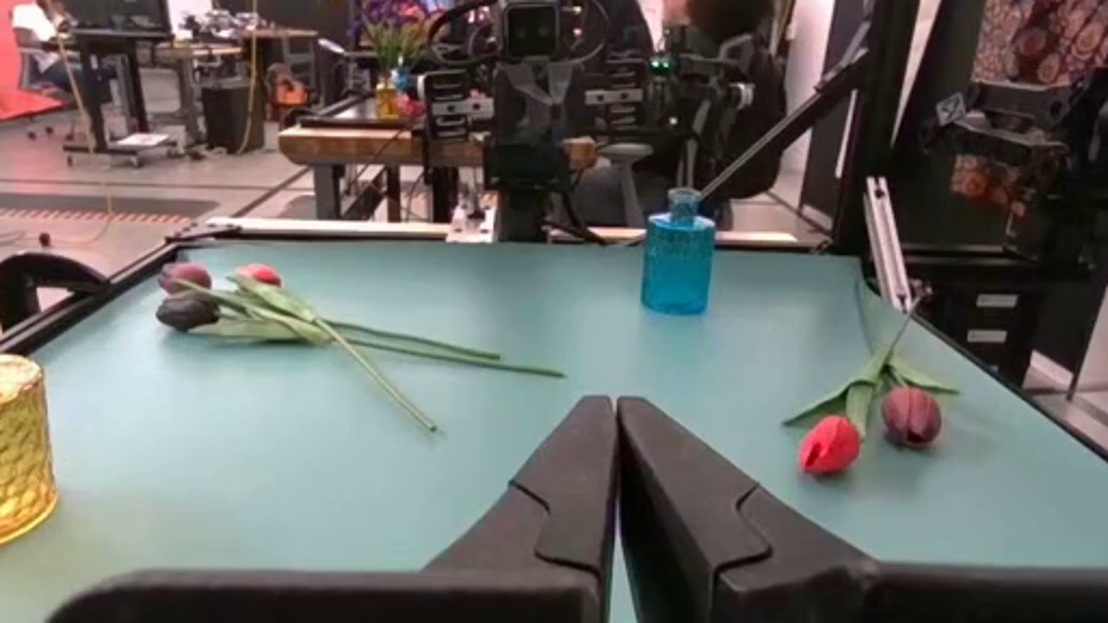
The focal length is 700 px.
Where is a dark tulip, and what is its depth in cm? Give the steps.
Location: (189, 308)
Edges: (156, 311), (217, 311)
Span in the image = 217 - 156 = 61 px
True span ≈ 4.6 cm
Distance = focal length · true span / span in the image = 700 · 4.6 / 61 = 52.8 cm
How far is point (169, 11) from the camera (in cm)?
498.0
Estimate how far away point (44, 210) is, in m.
3.965
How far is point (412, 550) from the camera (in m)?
0.339
